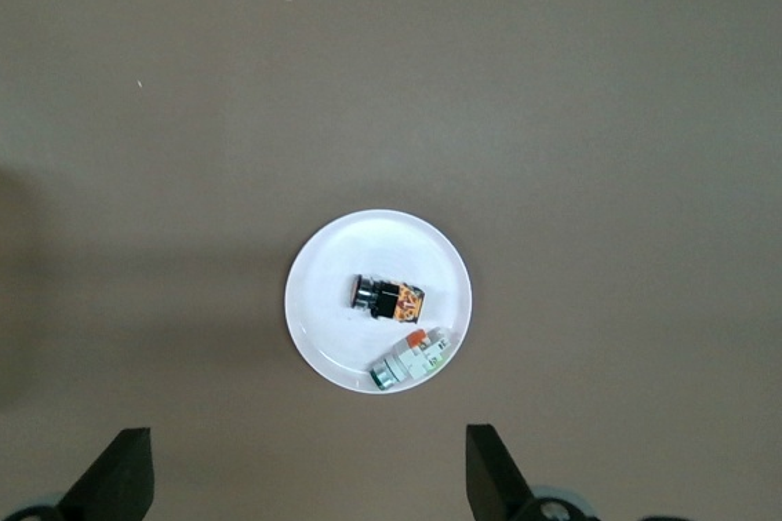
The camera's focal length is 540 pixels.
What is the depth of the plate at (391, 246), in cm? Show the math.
Actual size ~ 18.5 cm
Opposite edges: (286, 301), (470, 301)
Size in pixels = 470 - 286 = 184 px
Depth = focal length * actual size / size in pixels = 540 * 18.5 / 184 = 54.3 cm
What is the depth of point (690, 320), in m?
0.55
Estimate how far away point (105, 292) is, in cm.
53.9
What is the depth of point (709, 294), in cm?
54.9
